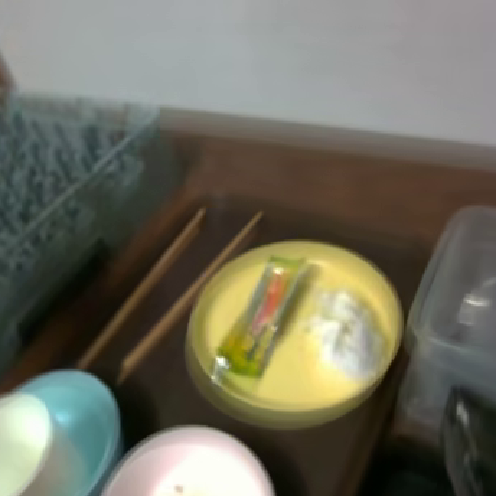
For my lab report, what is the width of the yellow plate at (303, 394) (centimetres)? 18.5 centimetres
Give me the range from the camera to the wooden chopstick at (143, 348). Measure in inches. Its depth is about 18.1 inches.
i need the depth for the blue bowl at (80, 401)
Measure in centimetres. Estimated at 39.5 centimetres.
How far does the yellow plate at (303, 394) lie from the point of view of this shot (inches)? Its depth is about 15.2 inches.
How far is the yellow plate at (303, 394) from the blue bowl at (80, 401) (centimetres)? Straight line: 18.8 centimetres.
